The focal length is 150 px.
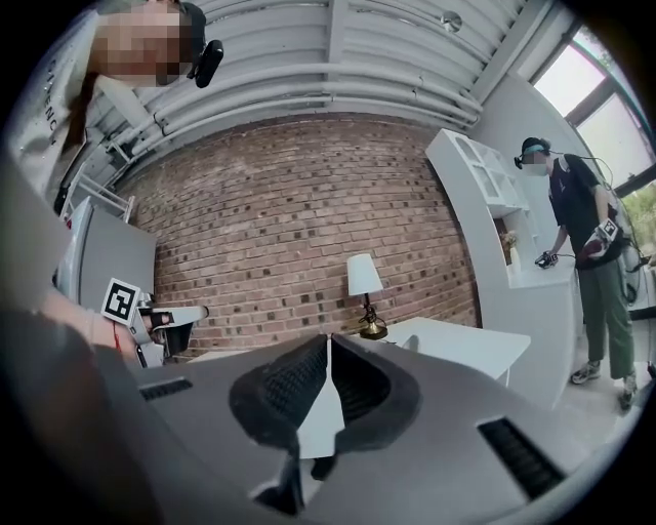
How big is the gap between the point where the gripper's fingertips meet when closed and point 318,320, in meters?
0.710

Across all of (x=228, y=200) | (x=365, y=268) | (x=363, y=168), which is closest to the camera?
(x=365, y=268)

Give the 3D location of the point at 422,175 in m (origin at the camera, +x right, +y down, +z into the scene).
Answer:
(0.733, -0.654, 1.009)

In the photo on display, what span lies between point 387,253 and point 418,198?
1.650 feet

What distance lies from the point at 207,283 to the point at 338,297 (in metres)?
0.755

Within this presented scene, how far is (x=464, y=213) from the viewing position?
811 millimetres

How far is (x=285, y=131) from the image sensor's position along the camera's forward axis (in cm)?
101.6

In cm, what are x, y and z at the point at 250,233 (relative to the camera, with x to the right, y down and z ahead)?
(-45.0, -15.4, 83.2)

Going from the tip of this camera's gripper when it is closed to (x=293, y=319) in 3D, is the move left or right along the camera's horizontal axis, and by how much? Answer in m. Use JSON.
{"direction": "left", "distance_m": 0.173}

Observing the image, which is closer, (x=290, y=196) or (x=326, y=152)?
(x=290, y=196)

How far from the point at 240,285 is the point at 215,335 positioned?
12.96 inches

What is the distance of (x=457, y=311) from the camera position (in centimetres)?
81.3

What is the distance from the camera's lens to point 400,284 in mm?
830

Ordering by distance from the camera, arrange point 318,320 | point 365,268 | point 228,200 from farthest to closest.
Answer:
point 228,200 → point 318,320 → point 365,268

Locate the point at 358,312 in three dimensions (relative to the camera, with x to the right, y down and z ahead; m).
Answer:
(0.157, 0.277, 0.787)

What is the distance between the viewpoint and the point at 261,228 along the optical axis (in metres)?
0.843

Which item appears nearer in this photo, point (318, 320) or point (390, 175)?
point (318, 320)

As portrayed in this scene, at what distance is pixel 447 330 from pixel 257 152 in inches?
60.43

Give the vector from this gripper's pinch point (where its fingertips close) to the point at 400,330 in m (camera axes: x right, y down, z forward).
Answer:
(0.342, 0.279, 0.544)

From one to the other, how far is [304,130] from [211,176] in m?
0.805

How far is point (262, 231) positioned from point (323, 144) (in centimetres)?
79.9

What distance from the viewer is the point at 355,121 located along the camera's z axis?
1.097 meters

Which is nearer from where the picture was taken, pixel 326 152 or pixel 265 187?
pixel 265 187

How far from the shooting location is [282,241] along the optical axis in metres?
0.835

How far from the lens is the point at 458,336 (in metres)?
0.407

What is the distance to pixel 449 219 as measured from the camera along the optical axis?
944mm

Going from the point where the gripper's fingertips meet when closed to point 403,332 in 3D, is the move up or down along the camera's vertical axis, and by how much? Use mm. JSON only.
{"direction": "down", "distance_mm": 272}
